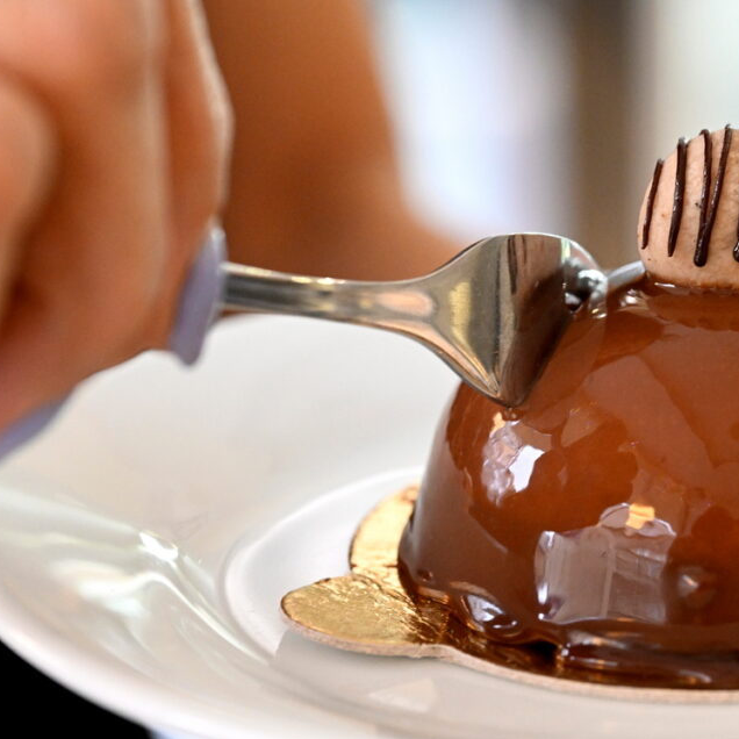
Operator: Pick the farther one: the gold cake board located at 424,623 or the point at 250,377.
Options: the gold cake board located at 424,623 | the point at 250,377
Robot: the point at 250,377
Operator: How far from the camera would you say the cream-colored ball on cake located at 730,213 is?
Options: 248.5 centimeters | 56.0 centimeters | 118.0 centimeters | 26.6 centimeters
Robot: 26.6 centimeters
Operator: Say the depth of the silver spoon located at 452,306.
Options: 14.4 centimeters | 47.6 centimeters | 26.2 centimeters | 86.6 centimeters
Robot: 26.2 centimeters
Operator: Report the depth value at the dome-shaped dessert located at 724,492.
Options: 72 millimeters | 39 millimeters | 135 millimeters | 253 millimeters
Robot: 253 millimeters
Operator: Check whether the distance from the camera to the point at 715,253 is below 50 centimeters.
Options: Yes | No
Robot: Yes
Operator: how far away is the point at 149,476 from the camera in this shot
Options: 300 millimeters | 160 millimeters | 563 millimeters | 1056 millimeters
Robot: 300 millimeters
